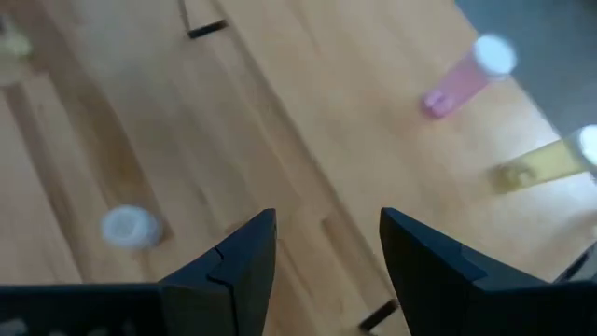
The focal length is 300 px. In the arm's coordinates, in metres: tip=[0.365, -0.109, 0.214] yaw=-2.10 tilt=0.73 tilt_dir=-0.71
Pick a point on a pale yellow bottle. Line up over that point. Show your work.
Pale yellow bottle: pixel (564, 158)
Spot straight below the gripper: (279, 259)
Offset right in the image ≈ 0.154 m
Offset up in the image ≈ 0.050 m
Image right, in the arm's axes = (cos(yaw), sin(yaw)) = (cos(-2.10), sin(-2.10)) = (-0.505, -0.863)
Image up, in the arm's axes = (-sin(yaw), cos(yaw)) = (0.863, -0.505)
Move = offset right · image right + offset up · image up = 0.154 · (-0.505, -0.863) + 0.050 · (0.863, -0.505) = (-0.035, -0.158) m
New position = tip + move = (0.365, -0.109) + (-0.035, -0.158) = (0.330, -0.267) m
Length of the move = √((-0.035)² + (-0.158)²) = 0.162 m
Lined up before the move (within 0.02 m)? 0.162 ≥ 0.02, so no
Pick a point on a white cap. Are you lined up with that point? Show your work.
White cap: pixel (131, 228)
Spot straight below the gripper: (279, 259)
Offset right in the image ≈ -0.127 m
Offset up in the image ≈ 0.017 m
Image right, in the arm's axes = (cos(yaw), sin(yaw)) = (cos(-2.10), sin(-2.10)) = (-0.505, -0.863)
Image up, in the arm's axes = (-sin(yaw), cos(yaw)) = (0.863, -0.505)
Move = offset right · image right + offset up · image up = -0.127 · (-0.505, -0.863) + 0.017 · (0.863, -0.505) = (0.079, 0.101) m
New position = tip + move = (0.365, -0.109) + (0.079, 0.101) = (0.444, -0.008) m
Length of the move = √(0.079² + 0.101²) = 0.128 m
Lined up (within 0.02 m)? 0.128 ≥ 0.02, so no
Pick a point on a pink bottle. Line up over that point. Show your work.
Pink bottle: pixel (486, 66)
Spot straight below the gripper: (279, 259)
Offset right in the image ≈ 0.098 m
Offset up in the image ≈ 0.096 m
Image right, in the arm's axes = (cos(yaw), sin(yaw)) = (cos(-2.10), sin(-2.10)) = (-0.505, -0.863)
Image up, in the arm's axes = (-sin(yaw), cos(yaw)) = (0.863, -0.505)
Move = offset right · image right + offset up · image up = 0.098 · (-0.505, -0.863) + 0.096 · (0.863, -0.505) = (0.033, -0.133) m
New position = tip + move = (0.365, -0.109) + (0.033, -0.133) = (0.398, -0.242) m
Length of the move = √(0.033² + (-0.133)²) = 0.137 m
Lined up before the move (within 0.02 m)? 0.137 ≥ 0.02, so no
